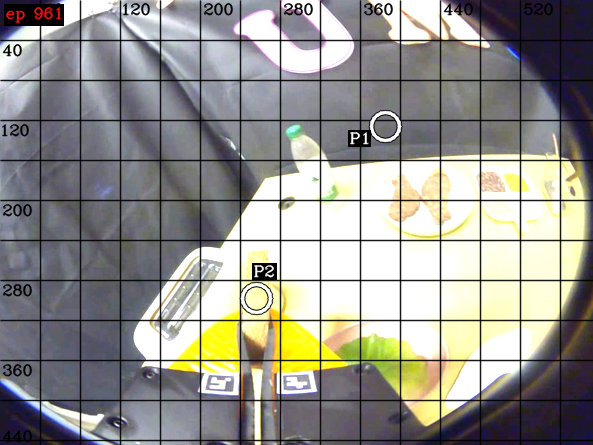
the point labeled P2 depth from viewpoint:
5 inches
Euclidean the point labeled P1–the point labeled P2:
25 inches
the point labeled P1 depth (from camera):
22 inches
